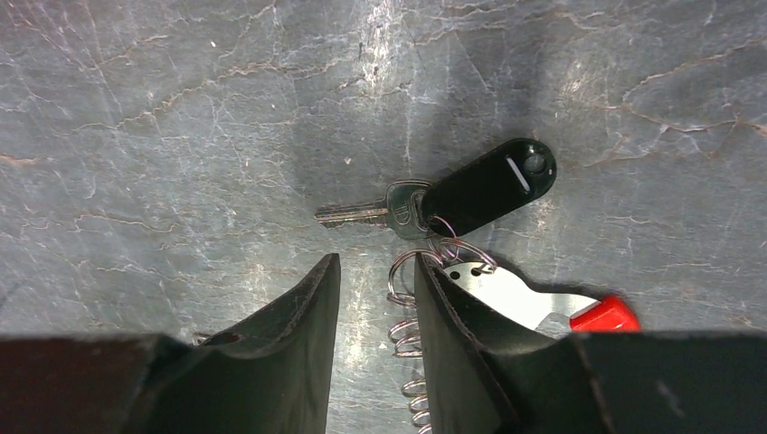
The longest side of the key @ x=506, y=178 is approximately 5.0 cm.
To fit around the key @ x=506, y=178, the fingers should spread 2.2 cm.
Straight-line distance, the key @ x=506, y=178 to the red tag @ x=608, y=316: 6.6 cm.
The red tag @ x=608, y=316 is at a depth of 14.2 cm.
